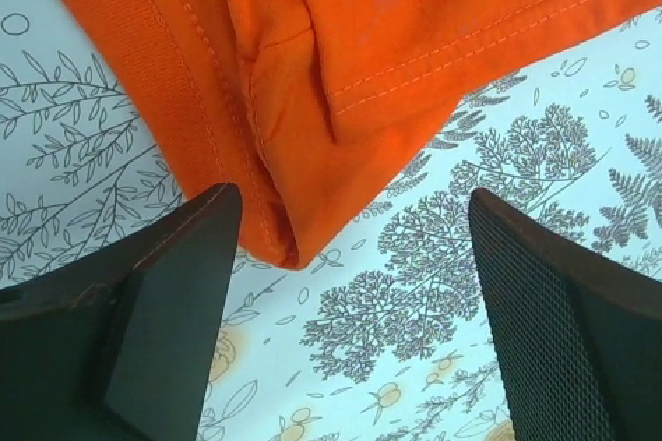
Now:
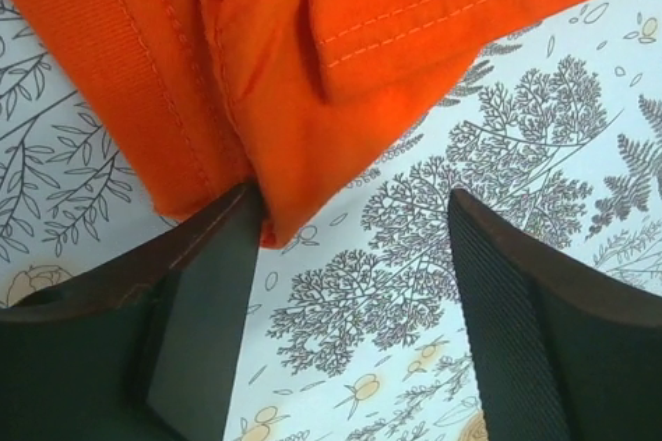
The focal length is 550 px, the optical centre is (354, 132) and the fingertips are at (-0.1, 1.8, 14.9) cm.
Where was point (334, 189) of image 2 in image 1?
[349, 215]
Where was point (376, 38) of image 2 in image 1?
[374, 91]
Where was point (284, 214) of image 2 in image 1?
[306, 236]
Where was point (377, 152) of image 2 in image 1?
[385, 189]
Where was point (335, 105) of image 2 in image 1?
[344, 145]
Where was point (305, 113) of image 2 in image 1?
[320, 151]
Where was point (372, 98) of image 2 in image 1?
[373, 139]
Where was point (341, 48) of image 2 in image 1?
[346, 99]
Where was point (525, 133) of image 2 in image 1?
[520, 170]
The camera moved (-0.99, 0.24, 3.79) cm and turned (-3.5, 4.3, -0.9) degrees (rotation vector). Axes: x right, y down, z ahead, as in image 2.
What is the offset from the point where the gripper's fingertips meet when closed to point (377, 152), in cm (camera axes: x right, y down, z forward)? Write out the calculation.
Match in image 1: (385, 189)
Lens distortion: small
With the camera's turn undone = (385, 189) rotated by (3.5, -4.3, 0.9) degrees = (343, 155)
Disparity in x = 343 − 377 = -34 px
Pixels from centre = 343 − 354 = -11 px
Depth = (focal length × move right − pixels from centre × move ahead) ÷ disparity = (550 × (-0.99) − (-11) × 3.79) ÷ (-34) = (-544.5 − (-41.69)) ÷ (-34) = -502.81 ÷ (-34) = 14.8 cm
Right of the camera = (x − centre x) × depth ÷ focal length = (377 − 354) × 14.8 ÷ 550 = 0.6 cm
Down from the camera = (y − centre y) × depth ÷ focal length = (152 − 132) × 14.8 ÷ 550 = 0.5 cm
From the fingertips = (right, down, depth) − fingertips = (0.6, 0.5, 14.8) − (-0.1, 1.8, 14.9) = (0.7, -1.3, -0.1) cm
If I closed now, would that point be between the fingertips? maybe
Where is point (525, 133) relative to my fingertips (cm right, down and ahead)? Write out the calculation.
Match in image 1: (520, 170)
Lens distortion: small
With the camera's turn undone = (520, 170) rotated by (3.5, -4.3, 0.9) degrees = (475, 138)
Disparity in x = 475 − 525 = -50 px
Pixels from centre = 475 − 354 = 121 px
Depth = (focal length × move right − pixels from centre × move ahead) ÷ disparity = (550 × (-0.99) − 121 × 3.79) ÷ (-50) = (-544.5 − 458.59) ÷ (-50) = -1003.09 ÷ (-50) = 20.1 cm
Right of the camera = (x − centre x) × depth ÷ focal length = (525 − 354) × 20.1 ÷ 550 = 6.2 cm
Down from the camera = (y − centre y) × depth ÷ focal length = (133 − 132) × 20.1 ÷ 550 = 0.0 cm
From the fingertips = (right, down, depth) − fingertips = (6.2, 0.0, 20.1) − (-0.1, 1.8, 14.9) = (6.3, -1.8, 5.2) cm
If I closed now, would that point be between the fingertips? no
